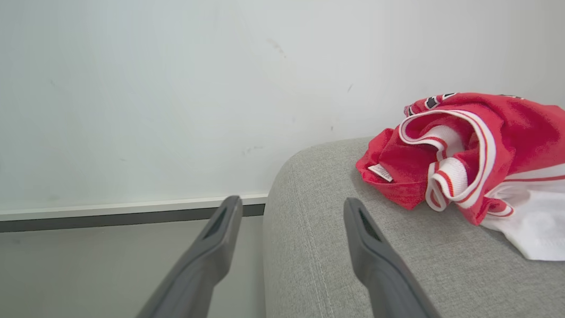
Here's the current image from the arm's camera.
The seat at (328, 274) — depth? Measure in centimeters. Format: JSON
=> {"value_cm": 19.3}
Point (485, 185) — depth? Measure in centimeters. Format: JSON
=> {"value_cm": 16.0}
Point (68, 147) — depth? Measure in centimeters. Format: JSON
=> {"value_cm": 56.2}
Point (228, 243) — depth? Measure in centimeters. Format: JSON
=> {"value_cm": 8.7}
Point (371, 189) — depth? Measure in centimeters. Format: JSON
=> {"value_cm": 25.2}
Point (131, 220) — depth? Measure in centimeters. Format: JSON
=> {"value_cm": 67.0}
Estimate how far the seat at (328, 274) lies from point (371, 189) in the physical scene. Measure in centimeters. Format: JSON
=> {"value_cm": 10.0}
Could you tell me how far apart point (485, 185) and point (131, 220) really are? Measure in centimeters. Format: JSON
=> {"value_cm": 75.0}
